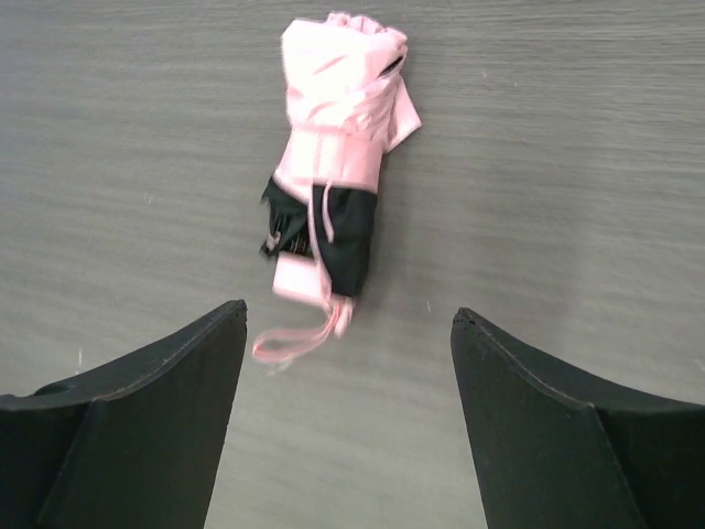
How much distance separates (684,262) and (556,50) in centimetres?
15.0

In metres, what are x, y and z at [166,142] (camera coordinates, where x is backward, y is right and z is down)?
(-0.349, -0.153, -0.099)

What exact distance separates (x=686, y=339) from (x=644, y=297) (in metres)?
0.031

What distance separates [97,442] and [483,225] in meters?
0.249

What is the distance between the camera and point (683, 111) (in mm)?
249

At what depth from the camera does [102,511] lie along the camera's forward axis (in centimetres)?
7.1

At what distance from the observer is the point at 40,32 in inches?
15.78

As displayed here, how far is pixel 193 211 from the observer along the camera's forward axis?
13.27 inches

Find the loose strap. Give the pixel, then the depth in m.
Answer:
(292, 344), 0.306 m

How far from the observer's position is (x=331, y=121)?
257 millimetres

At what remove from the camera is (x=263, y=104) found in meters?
0.326

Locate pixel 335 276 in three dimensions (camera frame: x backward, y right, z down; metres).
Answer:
(-0.258, -0.011, 0.007)

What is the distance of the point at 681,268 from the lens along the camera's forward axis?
244 mm

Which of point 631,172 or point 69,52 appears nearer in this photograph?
point 631,172

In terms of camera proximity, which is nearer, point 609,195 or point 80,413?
point 80,413

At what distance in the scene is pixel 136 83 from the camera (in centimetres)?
36.3

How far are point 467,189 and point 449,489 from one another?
0.191 meters

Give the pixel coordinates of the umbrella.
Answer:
[339, 121]

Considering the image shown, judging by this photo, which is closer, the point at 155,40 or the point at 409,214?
the point at 409,214
